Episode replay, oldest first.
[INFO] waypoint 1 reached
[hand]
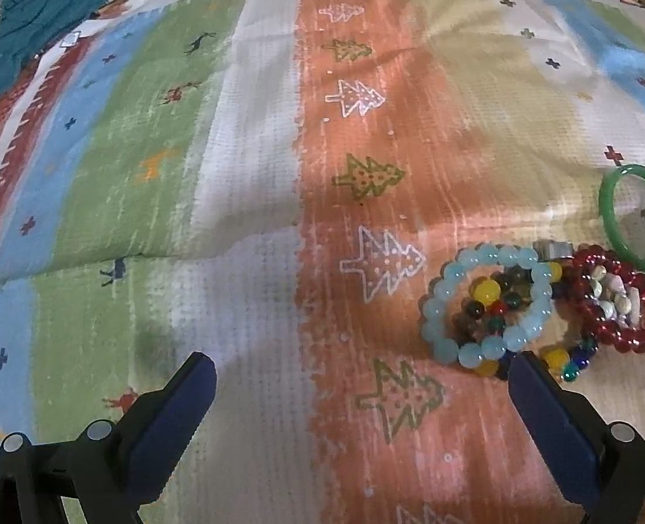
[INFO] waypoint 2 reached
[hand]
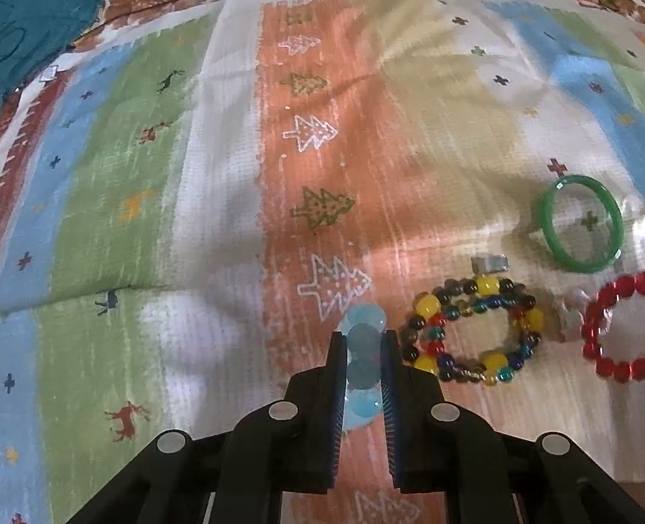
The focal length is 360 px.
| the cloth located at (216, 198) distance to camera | 24.8cm |
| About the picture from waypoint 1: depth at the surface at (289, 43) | 27.0cm |
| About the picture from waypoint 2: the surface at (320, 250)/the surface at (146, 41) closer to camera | the surface at (320, 250) |
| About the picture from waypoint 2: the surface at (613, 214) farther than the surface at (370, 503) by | 4.7cm |
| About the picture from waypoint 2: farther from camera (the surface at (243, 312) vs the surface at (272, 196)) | the surface at (272, 196) |
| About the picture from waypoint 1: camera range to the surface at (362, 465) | 13.8cm |
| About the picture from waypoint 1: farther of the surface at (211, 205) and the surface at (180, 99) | the surface at (180, 99) |
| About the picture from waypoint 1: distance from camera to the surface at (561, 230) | 17.4cm |
